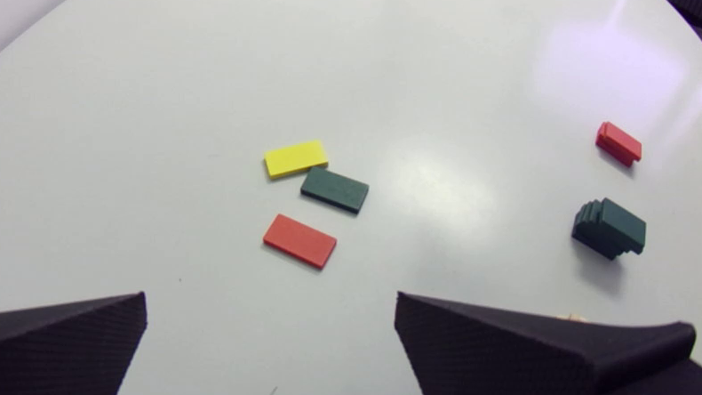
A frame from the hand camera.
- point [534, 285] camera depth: 246 mm.
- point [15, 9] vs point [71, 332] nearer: Point [71, 332].
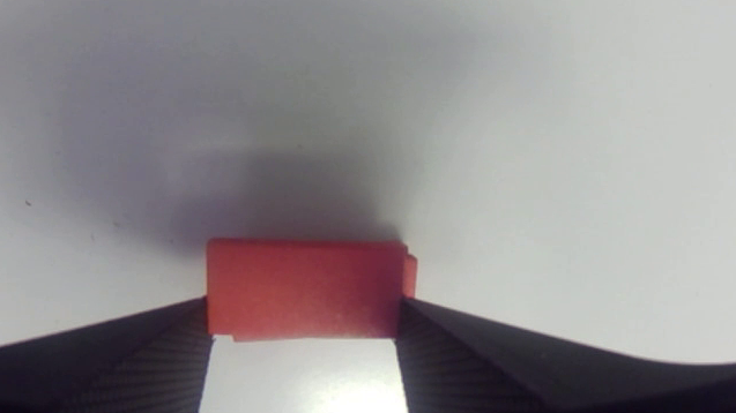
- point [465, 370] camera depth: 88 mm.
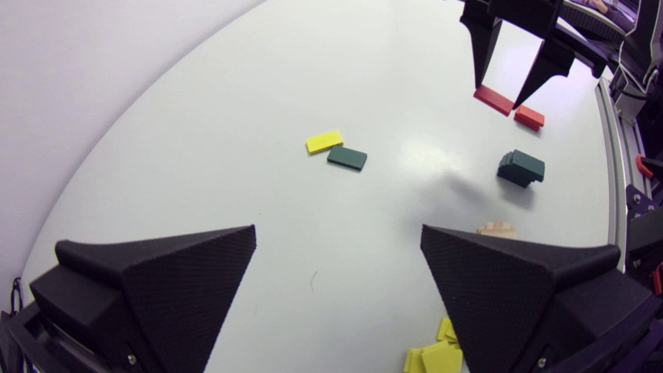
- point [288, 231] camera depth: 275 mm.
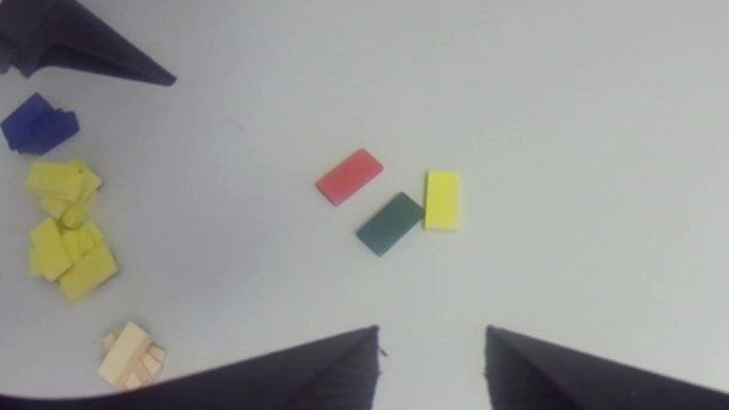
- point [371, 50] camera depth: 433 mm.
